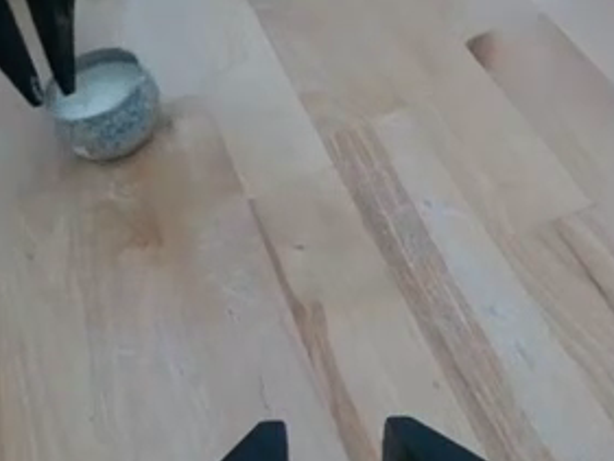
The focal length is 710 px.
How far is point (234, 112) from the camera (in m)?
0.399
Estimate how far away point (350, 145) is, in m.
0.365
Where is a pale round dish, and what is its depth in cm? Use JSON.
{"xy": [105, 114], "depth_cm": 37.6}
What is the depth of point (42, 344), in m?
0.339
